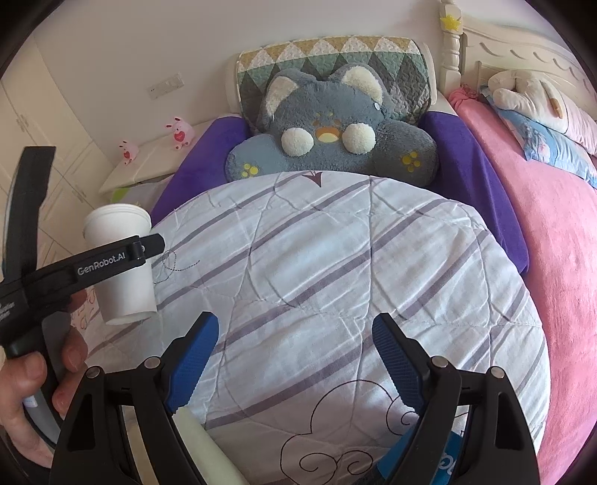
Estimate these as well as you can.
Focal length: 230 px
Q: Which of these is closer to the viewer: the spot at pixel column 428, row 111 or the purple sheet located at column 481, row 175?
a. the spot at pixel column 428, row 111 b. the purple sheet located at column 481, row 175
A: b
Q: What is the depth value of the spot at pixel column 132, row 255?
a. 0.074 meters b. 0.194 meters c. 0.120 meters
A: c
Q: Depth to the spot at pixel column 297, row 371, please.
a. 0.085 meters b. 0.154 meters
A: b
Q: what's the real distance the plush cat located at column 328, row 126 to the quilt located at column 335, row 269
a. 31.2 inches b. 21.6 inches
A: b
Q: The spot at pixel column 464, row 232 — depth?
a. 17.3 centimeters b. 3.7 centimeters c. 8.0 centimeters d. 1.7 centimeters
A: a
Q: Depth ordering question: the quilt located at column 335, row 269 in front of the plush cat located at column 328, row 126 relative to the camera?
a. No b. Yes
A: b
